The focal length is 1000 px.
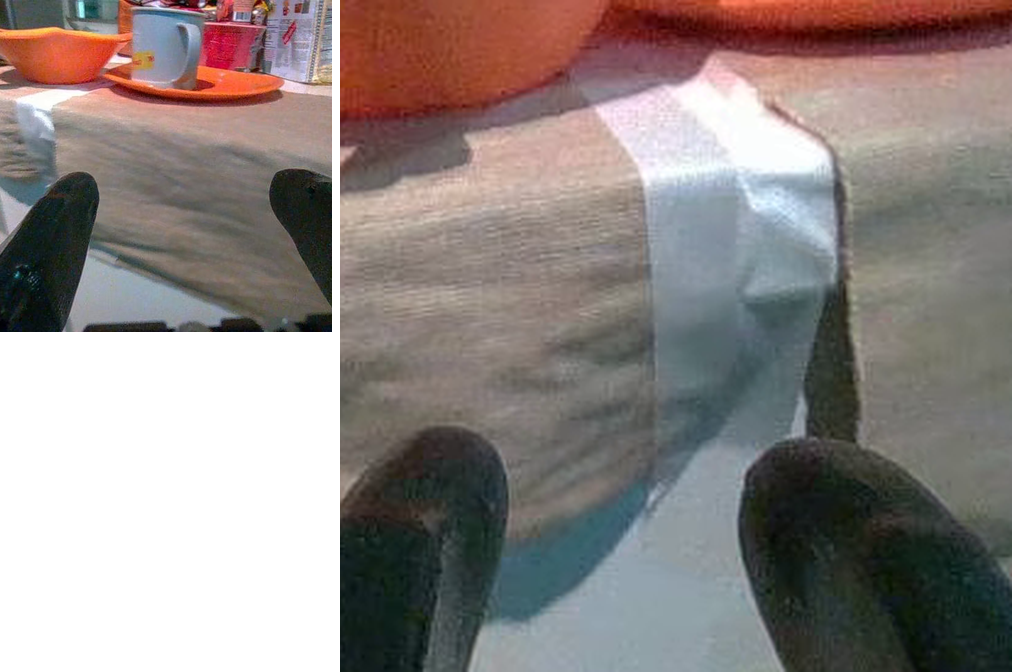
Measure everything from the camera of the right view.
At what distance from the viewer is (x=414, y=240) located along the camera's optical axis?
223 millimetres

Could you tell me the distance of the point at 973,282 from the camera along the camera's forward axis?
10.23 inches

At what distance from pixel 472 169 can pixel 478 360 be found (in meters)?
0.05

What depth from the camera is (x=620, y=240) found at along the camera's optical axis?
235mm

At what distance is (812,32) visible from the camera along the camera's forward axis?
1.081ft

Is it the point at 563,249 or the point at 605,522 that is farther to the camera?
the point at 605,522

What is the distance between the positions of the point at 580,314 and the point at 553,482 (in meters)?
0.05

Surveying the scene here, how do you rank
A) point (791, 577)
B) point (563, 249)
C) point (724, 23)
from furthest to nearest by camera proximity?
point (724, 23)
point (563, 249)
point (791, 577)

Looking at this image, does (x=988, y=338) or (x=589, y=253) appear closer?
(x=589, y=253)

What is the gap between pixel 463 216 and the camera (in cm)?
22.5

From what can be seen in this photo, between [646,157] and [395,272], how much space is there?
0.07 metres

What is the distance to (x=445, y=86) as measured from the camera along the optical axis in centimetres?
27.7

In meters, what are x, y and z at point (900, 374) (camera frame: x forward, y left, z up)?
(0.264, -0.058, -0.011)

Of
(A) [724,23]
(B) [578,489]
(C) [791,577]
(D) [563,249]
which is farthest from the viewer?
(A) [724,23]

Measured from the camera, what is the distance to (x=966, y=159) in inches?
9.76

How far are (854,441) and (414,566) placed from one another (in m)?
0.21

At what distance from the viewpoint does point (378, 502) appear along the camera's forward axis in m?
0.08

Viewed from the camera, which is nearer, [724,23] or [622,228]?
[622,228]

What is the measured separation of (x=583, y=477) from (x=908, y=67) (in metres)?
0.15

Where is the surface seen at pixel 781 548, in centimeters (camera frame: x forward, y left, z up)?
(9.4, -1.0, -2.0)

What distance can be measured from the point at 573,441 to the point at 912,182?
0.344 feet

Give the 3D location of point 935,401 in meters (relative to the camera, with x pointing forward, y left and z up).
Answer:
(0.272, -0.068, -0.018)

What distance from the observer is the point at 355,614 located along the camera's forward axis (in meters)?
0.06
